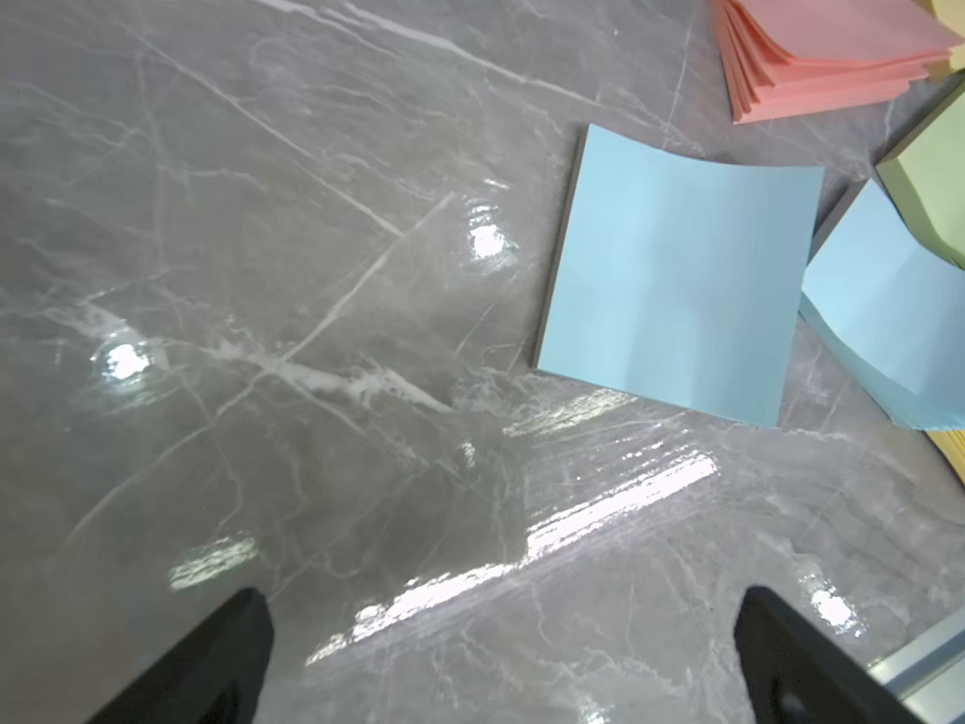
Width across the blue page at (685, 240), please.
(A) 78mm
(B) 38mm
A
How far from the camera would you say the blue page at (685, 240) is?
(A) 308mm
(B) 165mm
B
